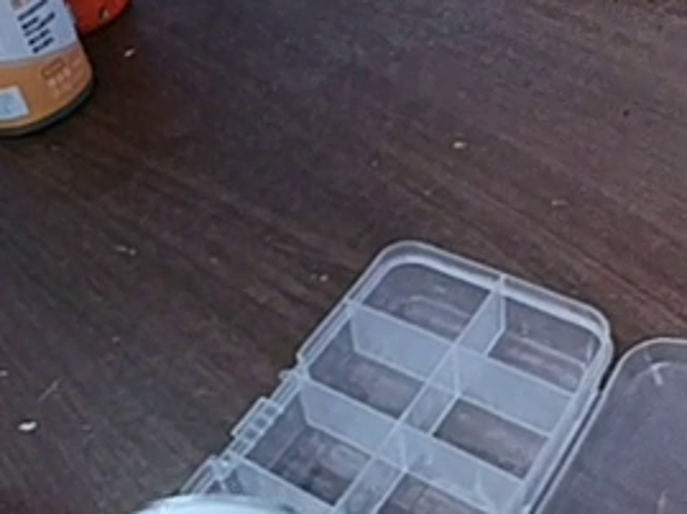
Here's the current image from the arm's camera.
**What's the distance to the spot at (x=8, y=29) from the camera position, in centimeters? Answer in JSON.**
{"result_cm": 29.8}

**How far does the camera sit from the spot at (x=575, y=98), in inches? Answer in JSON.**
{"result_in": 11.7}

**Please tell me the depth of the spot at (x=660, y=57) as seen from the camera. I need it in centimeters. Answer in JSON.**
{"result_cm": 31.0}

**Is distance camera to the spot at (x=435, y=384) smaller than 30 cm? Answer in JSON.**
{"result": true}

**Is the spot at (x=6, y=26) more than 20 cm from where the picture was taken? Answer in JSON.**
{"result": true}

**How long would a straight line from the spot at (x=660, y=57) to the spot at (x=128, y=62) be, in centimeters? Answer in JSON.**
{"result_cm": 21.5}

